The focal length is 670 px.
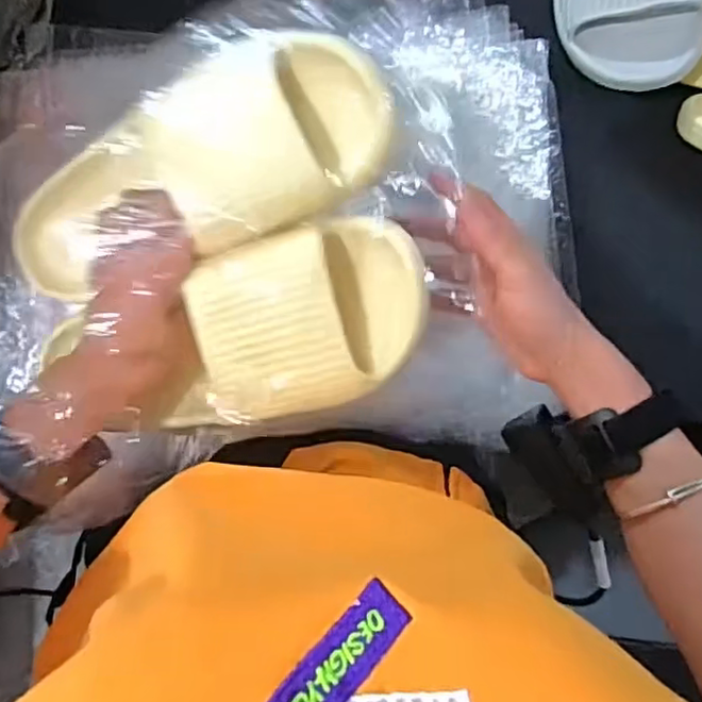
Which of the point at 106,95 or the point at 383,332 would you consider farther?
the point at 106,95

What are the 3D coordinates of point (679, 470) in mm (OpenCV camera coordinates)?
(171, 61, 363)

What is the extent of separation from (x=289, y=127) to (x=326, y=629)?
24.9cm

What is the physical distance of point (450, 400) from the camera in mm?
530

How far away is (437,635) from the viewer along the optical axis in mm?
192

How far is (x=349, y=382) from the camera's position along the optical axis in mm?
372

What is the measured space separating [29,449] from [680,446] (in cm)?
33.7

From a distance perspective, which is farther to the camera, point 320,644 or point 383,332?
point 383,332

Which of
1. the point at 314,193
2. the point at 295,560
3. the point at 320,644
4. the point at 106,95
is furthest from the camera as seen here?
the point at 106,95

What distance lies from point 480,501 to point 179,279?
0.228 metres

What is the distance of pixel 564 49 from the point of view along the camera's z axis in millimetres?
556

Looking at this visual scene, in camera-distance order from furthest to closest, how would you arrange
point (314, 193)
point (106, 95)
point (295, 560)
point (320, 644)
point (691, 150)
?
point (691, 150) → point (106, 95) → point (314, 193) → point (295, 560) → point (320, 644)

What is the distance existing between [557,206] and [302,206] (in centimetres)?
24.4

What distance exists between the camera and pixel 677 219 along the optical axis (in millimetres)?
587

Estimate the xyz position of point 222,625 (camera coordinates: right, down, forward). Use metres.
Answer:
(-0.035, 0.073, 0.183)

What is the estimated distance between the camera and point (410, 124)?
0.439 m

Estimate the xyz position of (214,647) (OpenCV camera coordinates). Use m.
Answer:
(-0.036, 0.077, 0.179)

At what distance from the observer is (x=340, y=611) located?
0.193 m

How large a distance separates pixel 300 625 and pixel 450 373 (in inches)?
13.98

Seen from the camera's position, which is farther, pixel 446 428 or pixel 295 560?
pixel 446 428

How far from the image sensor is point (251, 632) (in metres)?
0.183

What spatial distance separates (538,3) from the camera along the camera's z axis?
22.01 inches

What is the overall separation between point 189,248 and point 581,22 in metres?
0.392
